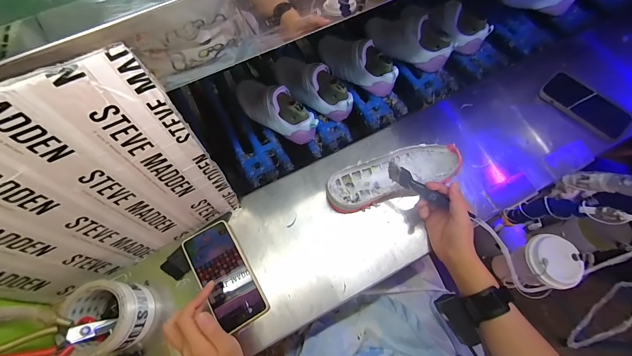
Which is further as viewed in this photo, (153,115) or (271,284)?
(271,284)

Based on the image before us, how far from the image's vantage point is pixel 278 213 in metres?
0.524

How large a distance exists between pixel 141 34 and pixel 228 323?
64.0cm

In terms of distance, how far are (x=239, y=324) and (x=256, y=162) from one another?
30.3 cm

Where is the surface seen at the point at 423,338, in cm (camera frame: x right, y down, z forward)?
(19.0, 28.3, 51.8)

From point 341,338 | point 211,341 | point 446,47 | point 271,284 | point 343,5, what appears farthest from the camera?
point 343,5

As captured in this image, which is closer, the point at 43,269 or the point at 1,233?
the point at 1,233

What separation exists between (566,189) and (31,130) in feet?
2.481

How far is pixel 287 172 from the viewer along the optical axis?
604 mm

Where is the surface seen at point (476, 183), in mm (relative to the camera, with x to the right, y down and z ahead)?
(293, 11, 534)

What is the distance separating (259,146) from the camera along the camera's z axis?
0.623 m

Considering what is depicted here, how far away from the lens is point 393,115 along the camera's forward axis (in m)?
0.643

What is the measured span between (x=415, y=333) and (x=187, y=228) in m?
0.446

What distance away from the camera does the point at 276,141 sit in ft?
2.061

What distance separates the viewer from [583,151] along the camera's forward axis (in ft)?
1.775

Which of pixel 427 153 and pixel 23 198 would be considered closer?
pixel 23 198

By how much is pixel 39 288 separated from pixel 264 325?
0.334 m

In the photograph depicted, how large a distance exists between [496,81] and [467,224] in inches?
16.45

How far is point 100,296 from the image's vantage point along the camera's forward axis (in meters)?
0.466

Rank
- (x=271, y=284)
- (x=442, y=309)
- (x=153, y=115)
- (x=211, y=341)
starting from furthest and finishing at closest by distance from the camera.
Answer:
1. (x=271, y=284)
2. (x=442, y=309)
3. (x=211, y=341)
4. (x=153, y=115)

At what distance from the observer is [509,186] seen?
0.530m

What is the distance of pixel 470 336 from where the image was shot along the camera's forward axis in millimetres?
420

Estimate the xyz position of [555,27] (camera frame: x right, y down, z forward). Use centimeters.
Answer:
(58.5, -36.7, 71.5)
